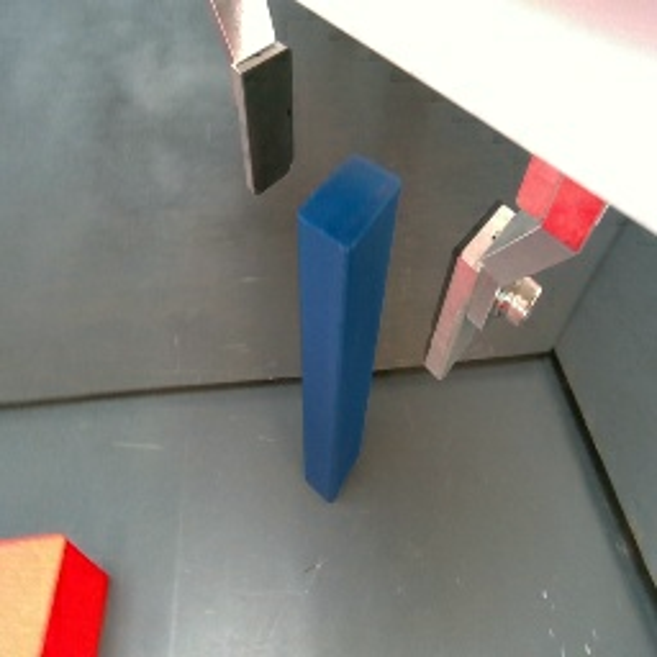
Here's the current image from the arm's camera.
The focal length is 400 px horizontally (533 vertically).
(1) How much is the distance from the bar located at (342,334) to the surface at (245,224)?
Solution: 13.1 centimeters
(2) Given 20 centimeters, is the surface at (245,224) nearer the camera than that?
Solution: No
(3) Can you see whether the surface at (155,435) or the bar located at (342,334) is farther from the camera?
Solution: The surface at (155,435)
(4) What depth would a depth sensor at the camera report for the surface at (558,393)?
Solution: 27.2 centimeters
